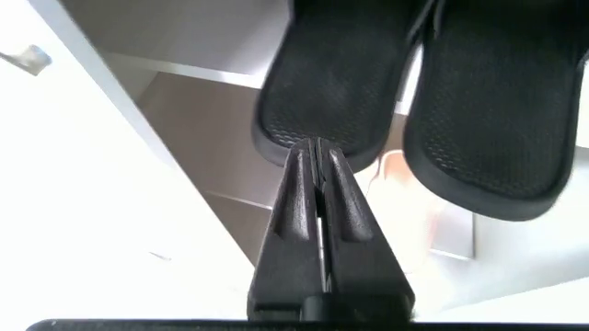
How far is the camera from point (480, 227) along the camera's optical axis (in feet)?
1.248

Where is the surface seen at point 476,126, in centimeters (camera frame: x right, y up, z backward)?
(9.8, 2.1, -16.2)

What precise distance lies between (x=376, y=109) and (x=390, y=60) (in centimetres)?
3.5

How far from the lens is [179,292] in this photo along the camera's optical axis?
73.7 cm

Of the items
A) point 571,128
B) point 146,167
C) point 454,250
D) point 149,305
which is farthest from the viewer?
point 149,305

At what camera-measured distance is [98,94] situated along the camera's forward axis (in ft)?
0.506

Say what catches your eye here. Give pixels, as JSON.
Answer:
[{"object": "black slippers", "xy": [340, 83]}]

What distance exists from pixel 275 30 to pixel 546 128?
0.570 feet

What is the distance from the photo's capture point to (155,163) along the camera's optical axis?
216 mm

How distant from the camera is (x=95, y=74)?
0.478 ft

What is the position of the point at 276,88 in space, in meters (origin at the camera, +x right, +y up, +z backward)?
(-0.011, 0.047, -0.187)

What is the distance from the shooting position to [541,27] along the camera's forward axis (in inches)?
7.14

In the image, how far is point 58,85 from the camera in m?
0.155

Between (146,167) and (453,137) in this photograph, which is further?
(146,167)

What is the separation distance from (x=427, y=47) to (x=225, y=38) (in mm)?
137

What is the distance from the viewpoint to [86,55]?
14.0cm

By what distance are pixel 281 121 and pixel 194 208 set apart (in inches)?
6.32
